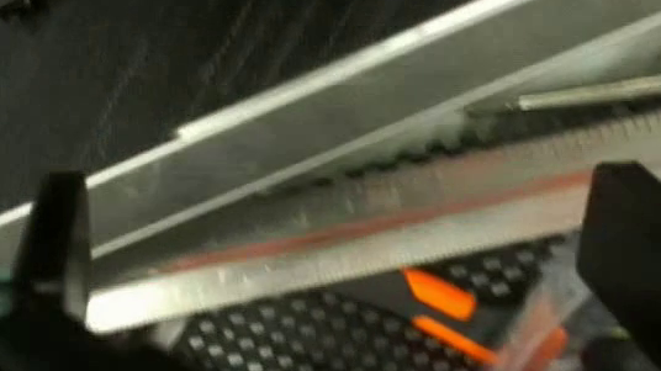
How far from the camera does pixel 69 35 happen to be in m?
1.216

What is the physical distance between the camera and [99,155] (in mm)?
1217

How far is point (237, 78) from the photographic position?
121.8 cm

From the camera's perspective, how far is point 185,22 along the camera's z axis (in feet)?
3.994

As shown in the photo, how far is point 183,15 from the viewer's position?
1217 mm

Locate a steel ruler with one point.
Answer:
(528,180)

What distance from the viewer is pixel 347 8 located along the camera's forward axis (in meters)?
1.214

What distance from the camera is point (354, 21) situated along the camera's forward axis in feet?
3.979

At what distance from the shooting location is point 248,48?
1218 millimetres
